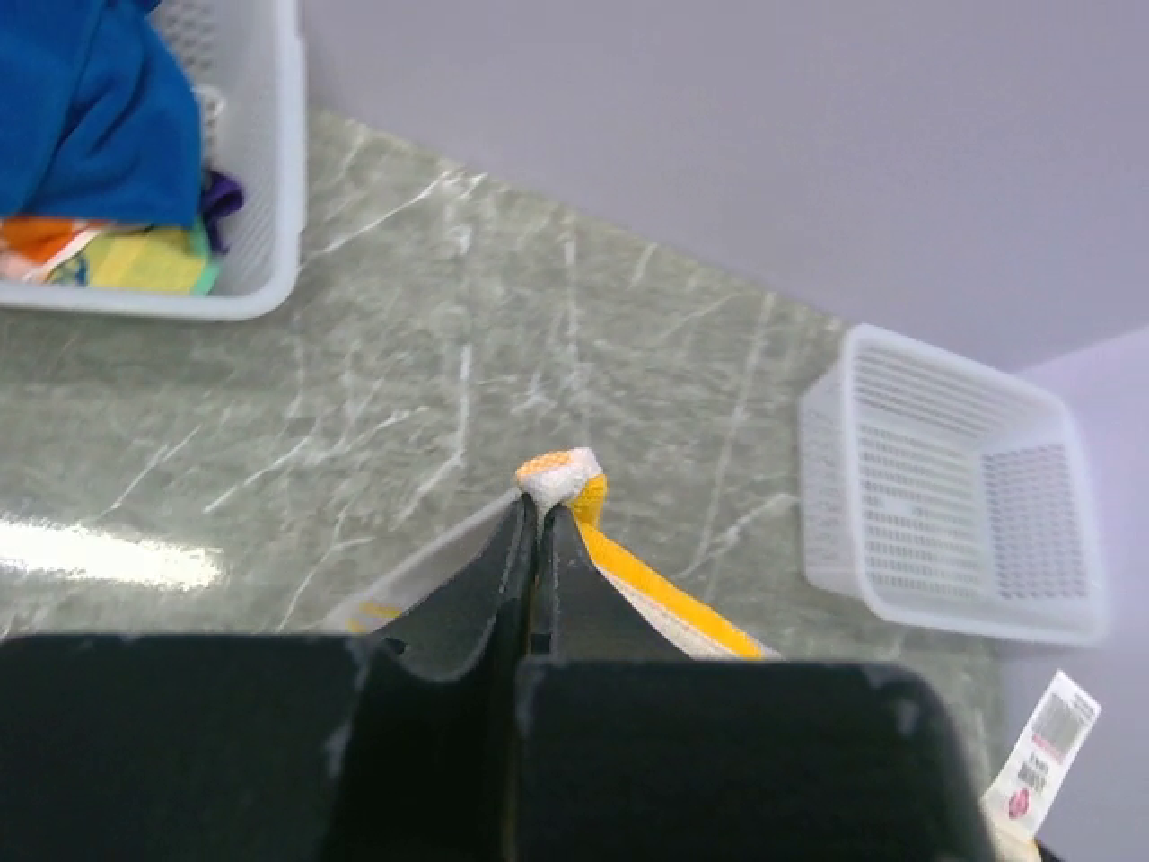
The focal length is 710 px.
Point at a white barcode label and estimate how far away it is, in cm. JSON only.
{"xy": [1018, 798], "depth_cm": 21.0}
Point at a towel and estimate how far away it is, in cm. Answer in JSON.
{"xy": [101, 115], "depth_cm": 38.5}
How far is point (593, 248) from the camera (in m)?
0.65
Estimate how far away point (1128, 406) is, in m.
0.74
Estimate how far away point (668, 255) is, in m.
0.69
